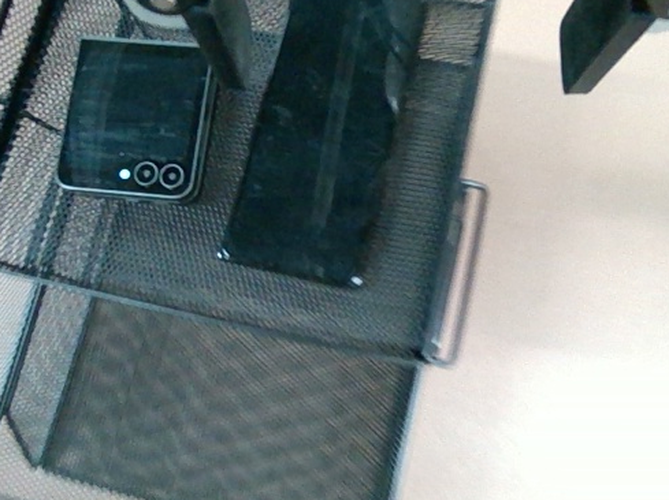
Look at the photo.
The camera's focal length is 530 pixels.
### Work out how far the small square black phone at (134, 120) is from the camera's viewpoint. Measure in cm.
25.7 centimeters.

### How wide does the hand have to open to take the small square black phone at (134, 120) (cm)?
7.1 centimeters.

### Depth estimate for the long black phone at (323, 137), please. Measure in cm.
25.9 centimeters.

